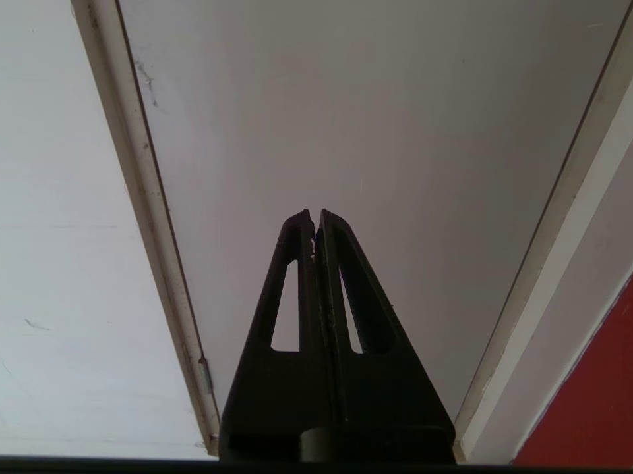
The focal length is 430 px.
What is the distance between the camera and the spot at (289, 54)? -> roughly 46.6 cm
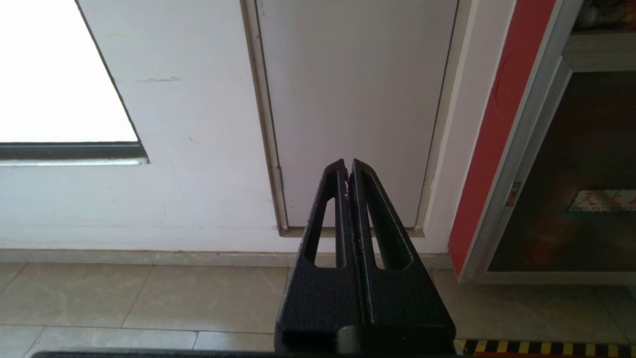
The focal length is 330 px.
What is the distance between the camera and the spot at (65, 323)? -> roughly 133.0 cm
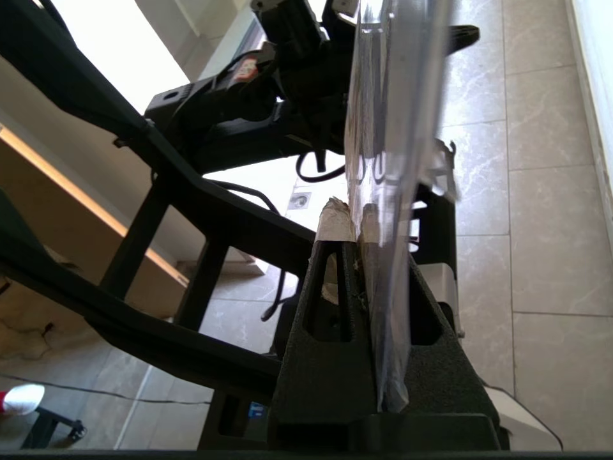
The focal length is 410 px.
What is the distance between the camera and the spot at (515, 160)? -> roughly 167.7 cm
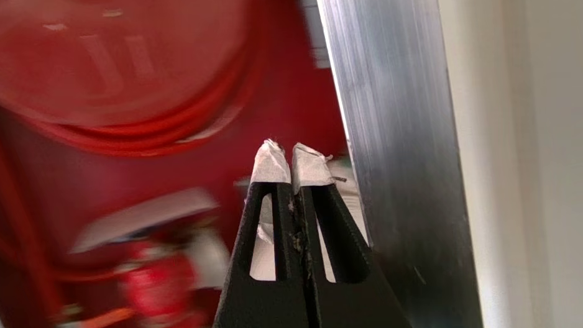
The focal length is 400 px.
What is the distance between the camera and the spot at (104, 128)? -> roughly 53.6 cm
